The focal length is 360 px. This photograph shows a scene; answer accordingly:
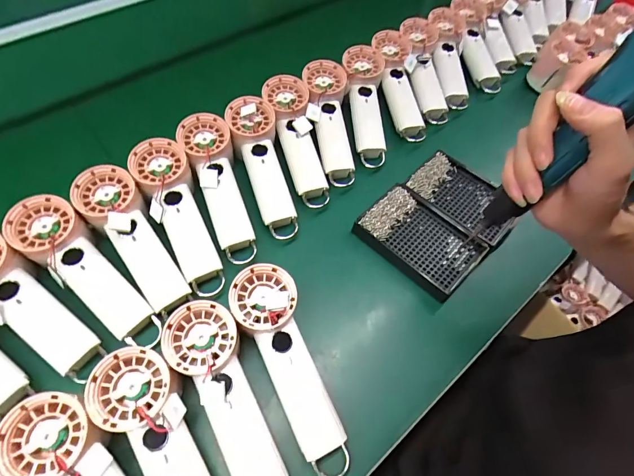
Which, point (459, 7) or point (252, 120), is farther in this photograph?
point (459, 7)

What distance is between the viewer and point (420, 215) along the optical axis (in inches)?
17.99

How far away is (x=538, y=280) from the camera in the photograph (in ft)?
1.421

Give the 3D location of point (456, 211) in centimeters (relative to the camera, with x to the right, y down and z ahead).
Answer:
(17.9, -3.4, 46.6)

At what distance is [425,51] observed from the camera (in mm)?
595

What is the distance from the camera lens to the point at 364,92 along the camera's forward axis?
1.796 feet

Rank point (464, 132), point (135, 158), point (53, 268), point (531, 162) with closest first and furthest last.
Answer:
1. point (531, 162)
2. point (53, 268)
3. point (135, 158)
4. point (464, 132)

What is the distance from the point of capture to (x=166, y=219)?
0.405 meters

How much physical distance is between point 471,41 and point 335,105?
30.7 cm

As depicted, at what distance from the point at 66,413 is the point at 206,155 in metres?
0.286

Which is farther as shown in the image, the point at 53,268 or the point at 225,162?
the point at 225,162

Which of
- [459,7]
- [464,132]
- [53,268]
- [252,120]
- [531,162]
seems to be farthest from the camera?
[459,7]

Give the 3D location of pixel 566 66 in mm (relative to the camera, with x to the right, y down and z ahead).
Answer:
(410, -282, 594)

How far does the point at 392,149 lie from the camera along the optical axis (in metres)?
0.516

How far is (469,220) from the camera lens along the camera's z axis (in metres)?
0.458

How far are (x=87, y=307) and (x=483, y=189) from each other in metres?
0.489

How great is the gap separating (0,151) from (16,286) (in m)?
0.632

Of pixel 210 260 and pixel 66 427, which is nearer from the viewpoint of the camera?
pixel 66 427

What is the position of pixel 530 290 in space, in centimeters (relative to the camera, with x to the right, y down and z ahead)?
(25.2, 6.2, 42.6)

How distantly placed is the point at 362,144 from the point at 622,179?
0.413 m

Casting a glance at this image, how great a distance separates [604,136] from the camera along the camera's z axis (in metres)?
0.230

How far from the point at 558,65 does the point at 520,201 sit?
0.473 metres

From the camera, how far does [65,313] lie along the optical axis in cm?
35.7
